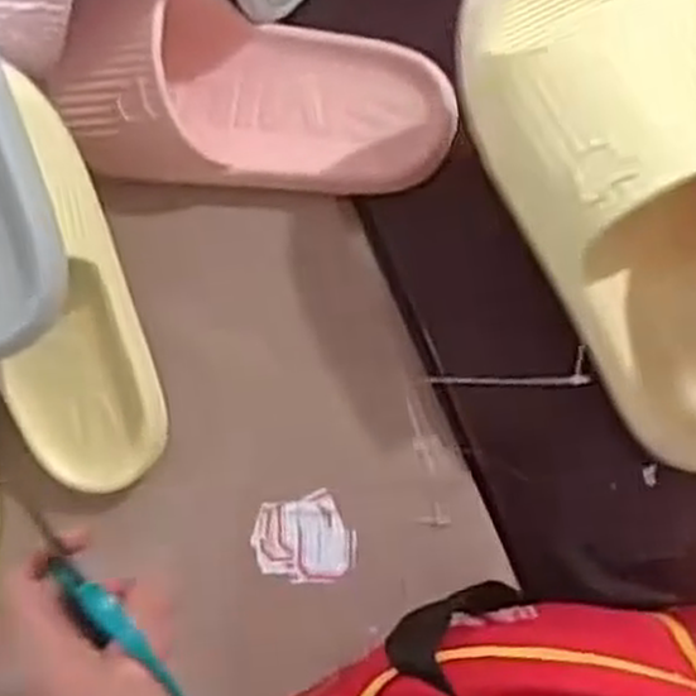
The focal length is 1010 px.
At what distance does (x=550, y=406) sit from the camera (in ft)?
1.804

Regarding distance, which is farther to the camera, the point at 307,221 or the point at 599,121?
the point at 307,221

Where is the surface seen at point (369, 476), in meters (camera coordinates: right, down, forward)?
(0.011, 0.071, 0.554)

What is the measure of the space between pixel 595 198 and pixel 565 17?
8.0cm

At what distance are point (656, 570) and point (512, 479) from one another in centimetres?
8.5

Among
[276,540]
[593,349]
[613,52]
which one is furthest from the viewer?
[276,540]

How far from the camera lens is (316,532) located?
546mm

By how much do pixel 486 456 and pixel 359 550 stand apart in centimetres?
8.6

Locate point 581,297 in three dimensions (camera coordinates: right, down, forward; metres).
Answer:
(0.105, -0.023, 0.470)

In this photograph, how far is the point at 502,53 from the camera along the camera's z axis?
1.449 feet

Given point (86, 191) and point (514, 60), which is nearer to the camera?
point (514, 60)

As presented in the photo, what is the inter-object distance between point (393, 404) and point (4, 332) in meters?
0.211

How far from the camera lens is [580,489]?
546mm

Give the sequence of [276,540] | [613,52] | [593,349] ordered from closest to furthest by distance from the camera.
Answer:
[613,52], [593,349], [276,540]

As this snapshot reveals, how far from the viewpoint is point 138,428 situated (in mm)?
533

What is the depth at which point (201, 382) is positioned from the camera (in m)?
0.566

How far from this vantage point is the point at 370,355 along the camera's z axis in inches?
22.01

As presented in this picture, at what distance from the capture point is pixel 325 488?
55.1 cm

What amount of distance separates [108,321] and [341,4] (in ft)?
0.789

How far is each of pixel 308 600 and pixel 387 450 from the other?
0.094 metres

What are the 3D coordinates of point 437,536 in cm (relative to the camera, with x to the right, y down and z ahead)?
(4.7, 10.1, 54.5)

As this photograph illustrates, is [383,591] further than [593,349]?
Yes

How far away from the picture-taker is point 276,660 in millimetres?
554
